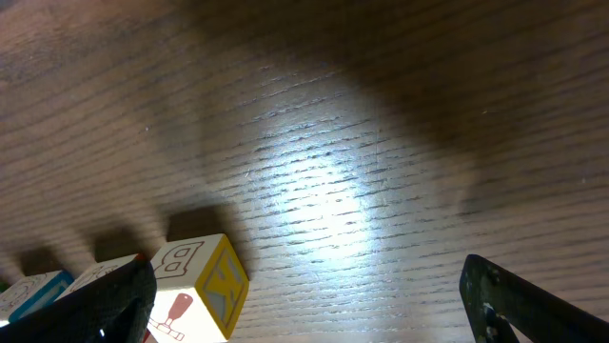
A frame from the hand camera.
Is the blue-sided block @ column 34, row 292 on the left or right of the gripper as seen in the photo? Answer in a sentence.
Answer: The blue-sided block @ column 34, row 292 is positioned to the gripper's left.
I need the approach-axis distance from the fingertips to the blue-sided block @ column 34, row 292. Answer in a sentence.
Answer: The approach depth from the fingertips to the blue-sided block @ column 34, row 292 is about 3.4 cm.
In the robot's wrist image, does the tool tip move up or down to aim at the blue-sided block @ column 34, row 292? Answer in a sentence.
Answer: In this camera frame, the fingers aim at the blue-sided block @ column 34, row 292 once they move down.
